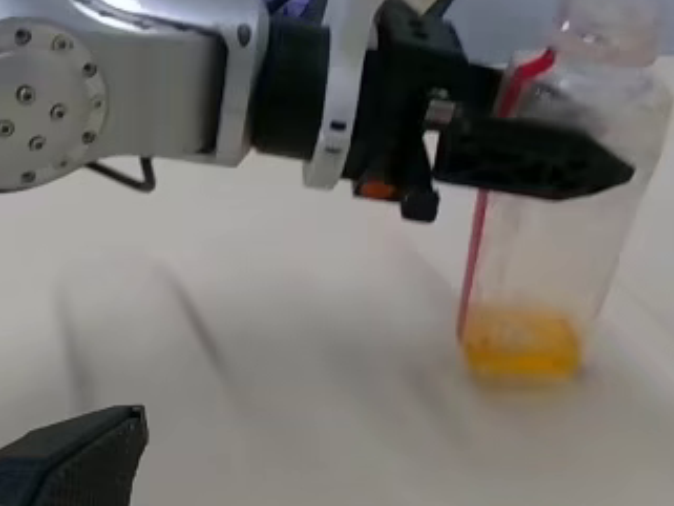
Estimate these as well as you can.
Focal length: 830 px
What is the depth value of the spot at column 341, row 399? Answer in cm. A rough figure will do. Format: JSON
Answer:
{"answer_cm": 35}
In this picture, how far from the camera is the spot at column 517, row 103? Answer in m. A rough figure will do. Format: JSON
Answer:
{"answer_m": 0.29}
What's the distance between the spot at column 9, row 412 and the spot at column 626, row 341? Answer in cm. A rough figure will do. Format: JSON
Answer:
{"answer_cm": 28}
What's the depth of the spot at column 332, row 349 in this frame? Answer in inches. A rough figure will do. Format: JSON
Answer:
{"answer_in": 15}
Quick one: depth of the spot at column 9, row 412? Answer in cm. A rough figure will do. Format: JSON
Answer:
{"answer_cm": 33}
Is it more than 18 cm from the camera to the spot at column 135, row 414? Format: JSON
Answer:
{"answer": false}
